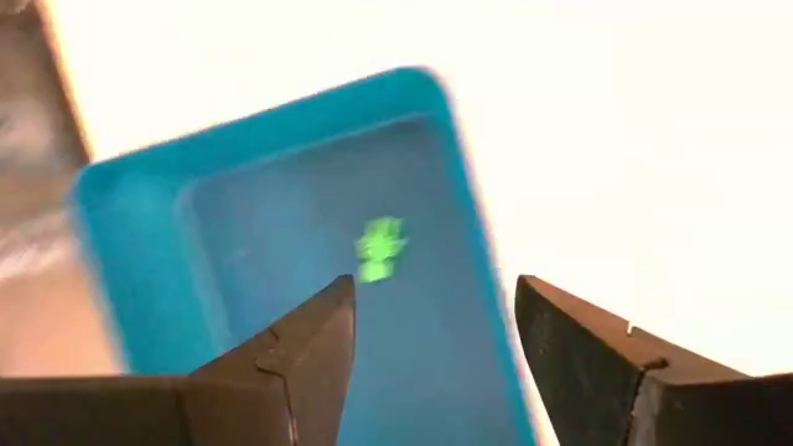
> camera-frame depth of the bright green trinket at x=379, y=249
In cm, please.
23.5 centimetres, roughly.
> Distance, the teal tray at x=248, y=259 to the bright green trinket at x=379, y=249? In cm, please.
That's roughly 8.3 centimetres.
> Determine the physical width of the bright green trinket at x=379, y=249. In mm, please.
27 millimetres or so.
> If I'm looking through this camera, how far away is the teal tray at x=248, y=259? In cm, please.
It's about 24.7 centimetres away.
